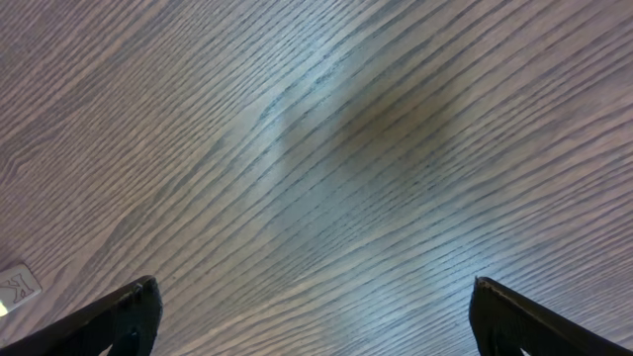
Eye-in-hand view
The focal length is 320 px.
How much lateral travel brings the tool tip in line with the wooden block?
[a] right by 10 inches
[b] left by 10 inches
b

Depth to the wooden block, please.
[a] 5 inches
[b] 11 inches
b

